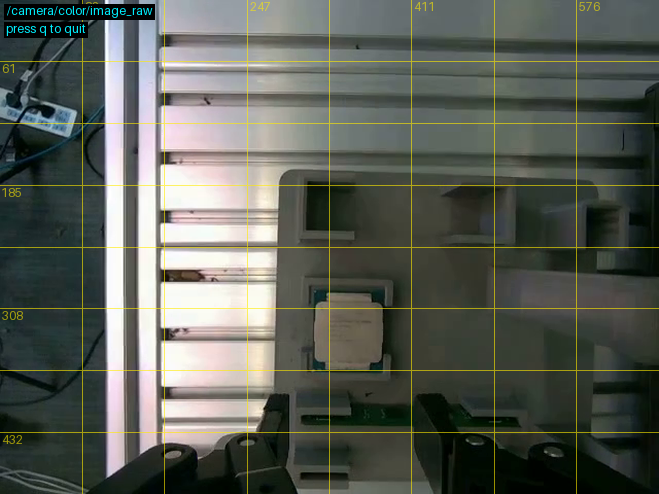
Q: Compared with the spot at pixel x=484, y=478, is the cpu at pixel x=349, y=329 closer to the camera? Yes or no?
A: no
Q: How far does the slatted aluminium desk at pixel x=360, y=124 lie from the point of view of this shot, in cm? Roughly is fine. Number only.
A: 28
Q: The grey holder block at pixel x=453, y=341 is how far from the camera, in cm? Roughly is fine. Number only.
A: 27
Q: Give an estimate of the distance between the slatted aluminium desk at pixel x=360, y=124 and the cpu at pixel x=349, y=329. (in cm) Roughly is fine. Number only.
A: 14
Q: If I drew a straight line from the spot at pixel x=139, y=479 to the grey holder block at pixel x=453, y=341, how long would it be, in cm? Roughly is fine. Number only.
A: 22
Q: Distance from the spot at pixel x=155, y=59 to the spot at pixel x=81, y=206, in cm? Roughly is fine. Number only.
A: 97
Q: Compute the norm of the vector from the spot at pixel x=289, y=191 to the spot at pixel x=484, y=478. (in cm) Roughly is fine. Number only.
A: 20
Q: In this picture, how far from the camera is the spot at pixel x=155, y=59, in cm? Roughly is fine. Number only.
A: 27
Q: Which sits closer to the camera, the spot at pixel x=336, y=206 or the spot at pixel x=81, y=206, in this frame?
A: spot at pixel x=336, y=206
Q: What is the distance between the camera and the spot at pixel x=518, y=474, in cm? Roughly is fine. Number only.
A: 11
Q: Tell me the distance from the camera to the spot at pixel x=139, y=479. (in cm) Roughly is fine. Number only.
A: 9
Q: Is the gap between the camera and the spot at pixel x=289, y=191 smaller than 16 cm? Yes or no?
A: no
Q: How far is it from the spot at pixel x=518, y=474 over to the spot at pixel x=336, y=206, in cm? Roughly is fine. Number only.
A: 19
